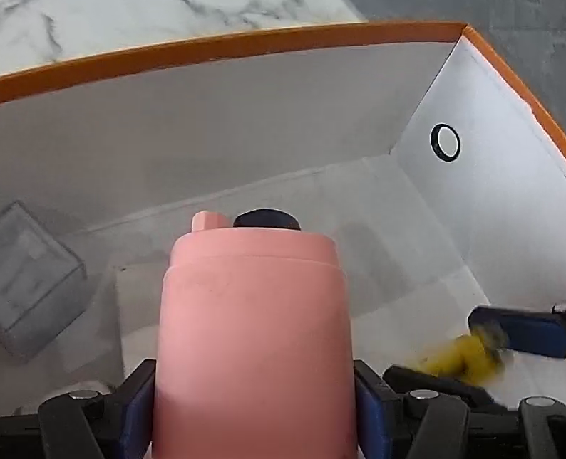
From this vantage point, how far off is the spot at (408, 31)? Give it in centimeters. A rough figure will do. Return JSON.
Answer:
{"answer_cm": 25}
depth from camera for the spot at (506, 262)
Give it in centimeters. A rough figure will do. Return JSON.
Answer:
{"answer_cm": 29}
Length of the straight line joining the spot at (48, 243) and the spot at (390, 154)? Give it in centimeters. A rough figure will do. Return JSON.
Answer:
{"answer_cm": 23}
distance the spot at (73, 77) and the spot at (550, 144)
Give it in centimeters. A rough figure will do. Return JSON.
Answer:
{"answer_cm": 22}
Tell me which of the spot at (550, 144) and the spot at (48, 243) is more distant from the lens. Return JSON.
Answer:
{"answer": "spot at (550, 144)"}
